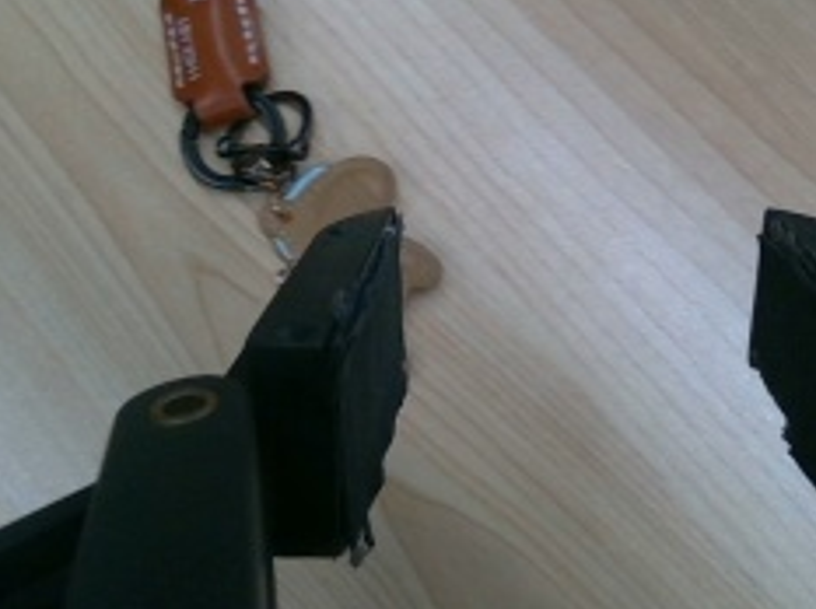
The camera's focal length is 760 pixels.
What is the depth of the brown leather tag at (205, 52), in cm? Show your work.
Actual span: about 2.4 cm
Endpoints: (171, 58), (264, 43)
Apparent span = sqrt((264 - 171)^2 + (58 - 43)^2) = 94 px
Distance from the camera = focal length * actual span / apparent span = 760 * 2.4 / 94 = 19.4 cm
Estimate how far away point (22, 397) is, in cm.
18.7
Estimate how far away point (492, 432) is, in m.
0.185
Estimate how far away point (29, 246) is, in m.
0.196
